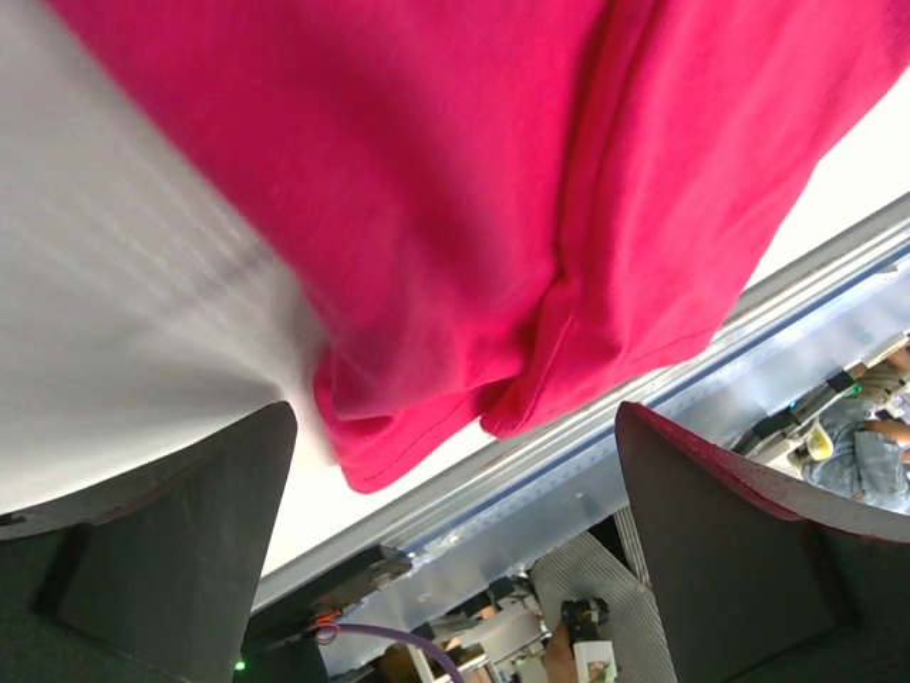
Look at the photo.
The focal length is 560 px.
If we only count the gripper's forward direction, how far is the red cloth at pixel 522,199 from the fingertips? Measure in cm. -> Still 2.1 centimeters.
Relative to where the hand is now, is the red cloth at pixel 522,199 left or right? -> The answer is right.
